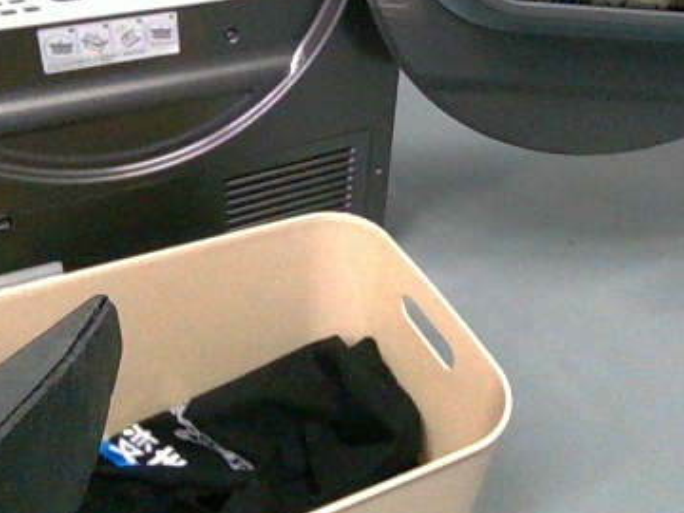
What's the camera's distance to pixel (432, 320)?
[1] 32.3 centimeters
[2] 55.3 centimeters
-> 2
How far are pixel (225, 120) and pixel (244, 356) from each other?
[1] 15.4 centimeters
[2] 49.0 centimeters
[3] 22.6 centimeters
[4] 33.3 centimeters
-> 3
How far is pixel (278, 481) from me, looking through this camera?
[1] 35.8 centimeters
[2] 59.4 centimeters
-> 2
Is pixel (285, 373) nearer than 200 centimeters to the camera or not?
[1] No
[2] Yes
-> 2
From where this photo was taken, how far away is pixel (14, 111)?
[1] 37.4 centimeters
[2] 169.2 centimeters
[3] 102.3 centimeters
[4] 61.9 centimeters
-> 4
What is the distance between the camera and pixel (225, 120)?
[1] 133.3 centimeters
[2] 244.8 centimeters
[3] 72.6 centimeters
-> 3
